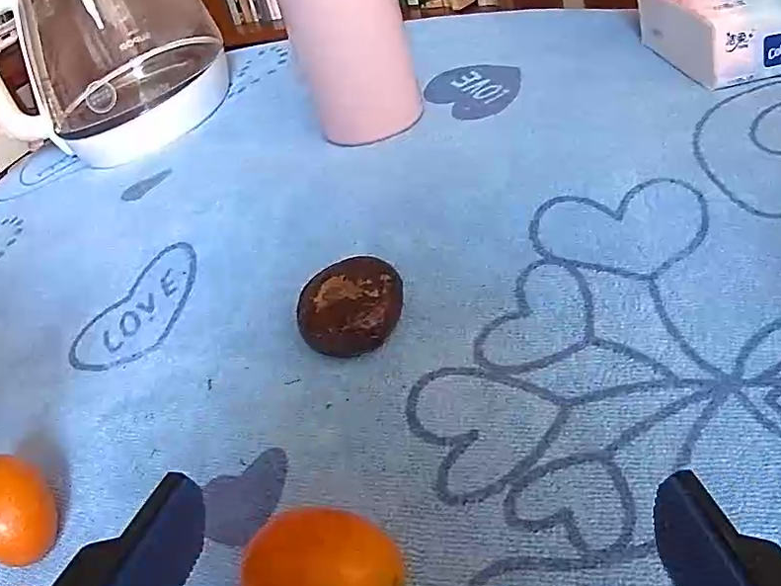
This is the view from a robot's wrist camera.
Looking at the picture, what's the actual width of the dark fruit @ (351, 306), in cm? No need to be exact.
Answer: approximately 4 centimeters
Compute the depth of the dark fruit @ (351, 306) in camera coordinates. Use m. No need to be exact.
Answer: approximately 0.21 meters
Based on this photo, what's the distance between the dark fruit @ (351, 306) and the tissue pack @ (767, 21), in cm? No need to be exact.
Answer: approximately 29 centimeters
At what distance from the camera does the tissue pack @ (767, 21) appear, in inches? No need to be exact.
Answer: approximately 11 inches
